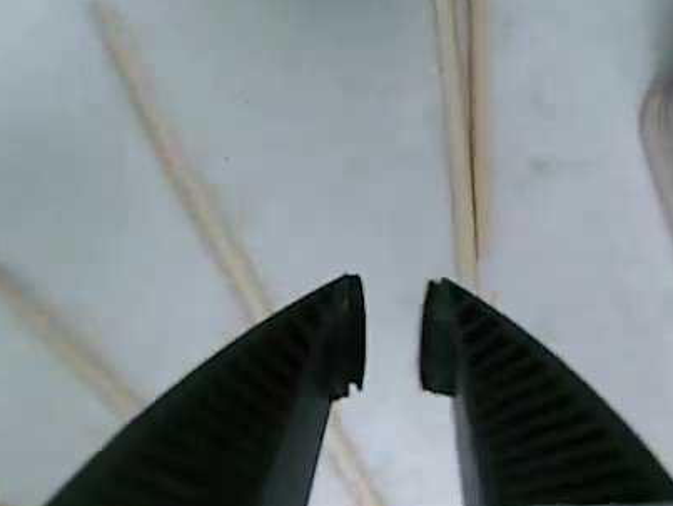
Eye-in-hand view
Is the point at 463,132 nearer than 400 mm to the camera or not? True or false? Answer: True.
distance from camera to the point at 343,124? Answer: Approximately 215 mm.
I need to know: is the point at 32,29 over 400 mm from the camera? True or false? Answer: False.
What's the depth of the point at 80,398 in this frame? Answer: Approximately 218 mm.
